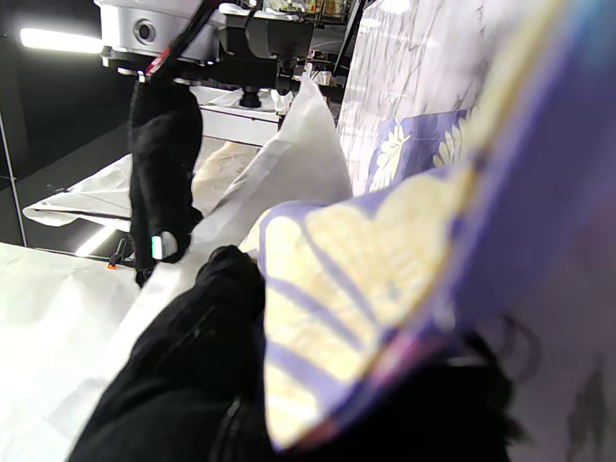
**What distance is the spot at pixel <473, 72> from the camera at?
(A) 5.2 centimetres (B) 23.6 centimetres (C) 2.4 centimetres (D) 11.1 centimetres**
(B)

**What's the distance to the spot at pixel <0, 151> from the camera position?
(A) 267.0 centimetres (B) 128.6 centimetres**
(A)

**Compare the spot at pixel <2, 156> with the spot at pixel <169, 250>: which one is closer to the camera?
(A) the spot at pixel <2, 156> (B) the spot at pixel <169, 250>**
(B)

